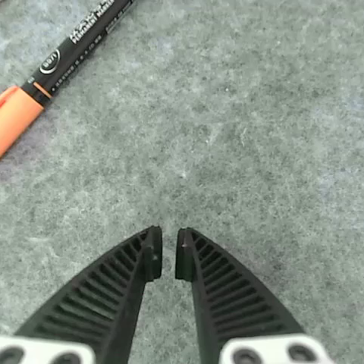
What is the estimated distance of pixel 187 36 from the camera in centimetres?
16.0

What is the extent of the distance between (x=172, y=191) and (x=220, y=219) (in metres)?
0.03

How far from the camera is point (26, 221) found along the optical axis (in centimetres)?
15.7

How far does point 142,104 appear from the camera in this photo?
0.16 meters

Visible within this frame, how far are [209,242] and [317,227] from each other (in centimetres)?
5.7

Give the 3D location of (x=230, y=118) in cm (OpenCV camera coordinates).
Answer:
(2.2, -2.9, 15.6)

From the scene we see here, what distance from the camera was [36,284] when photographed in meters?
0.15

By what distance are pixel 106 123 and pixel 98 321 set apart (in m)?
0.10

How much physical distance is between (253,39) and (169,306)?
0.13m

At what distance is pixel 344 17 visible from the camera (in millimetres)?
158

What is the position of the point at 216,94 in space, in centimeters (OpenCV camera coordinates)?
(1.6, -4.0, 15.8)

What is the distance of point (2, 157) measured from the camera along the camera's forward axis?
0.526 feet

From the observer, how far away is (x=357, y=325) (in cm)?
14.7

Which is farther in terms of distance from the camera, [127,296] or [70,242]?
[70,242]

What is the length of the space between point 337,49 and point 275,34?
28mm

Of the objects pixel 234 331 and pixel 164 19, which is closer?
pixel 234 331

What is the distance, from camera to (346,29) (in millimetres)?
157

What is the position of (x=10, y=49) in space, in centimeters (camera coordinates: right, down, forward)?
(-8.2, -6.4, 16.4)

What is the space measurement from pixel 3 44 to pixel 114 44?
0.178 ft

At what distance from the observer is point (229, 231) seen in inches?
5.99
